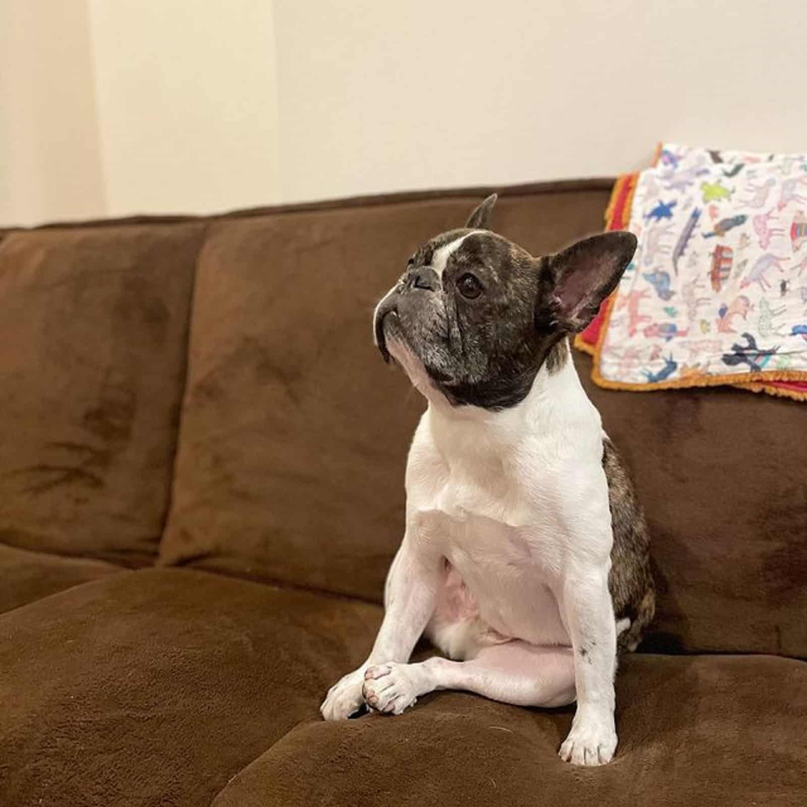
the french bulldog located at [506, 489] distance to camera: 1.23 m
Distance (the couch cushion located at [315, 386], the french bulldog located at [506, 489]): 0.39 m
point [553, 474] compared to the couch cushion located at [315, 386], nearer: point [553, 474]
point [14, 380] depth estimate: 1.73 m
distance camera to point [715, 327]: 1.39 m
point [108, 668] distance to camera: 1.26 m
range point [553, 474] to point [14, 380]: 0.80 m
